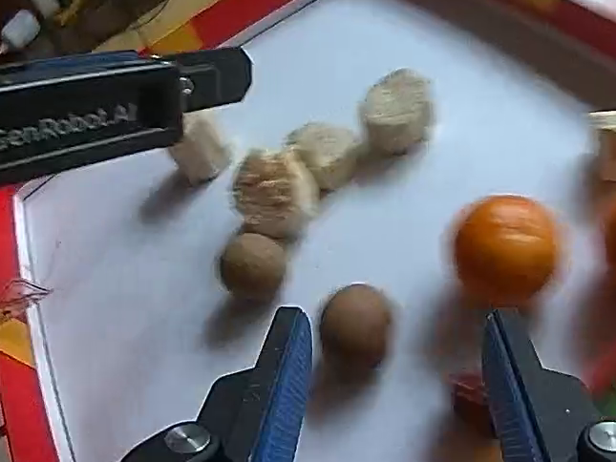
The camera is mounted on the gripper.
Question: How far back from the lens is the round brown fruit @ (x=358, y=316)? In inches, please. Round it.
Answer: 6 inches

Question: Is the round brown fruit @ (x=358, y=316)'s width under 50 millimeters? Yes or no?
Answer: yes

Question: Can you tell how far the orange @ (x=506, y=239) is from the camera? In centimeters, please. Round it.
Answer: 15 centimeters

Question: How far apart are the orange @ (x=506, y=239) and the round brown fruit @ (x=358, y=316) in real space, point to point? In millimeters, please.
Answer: 45 millimeters

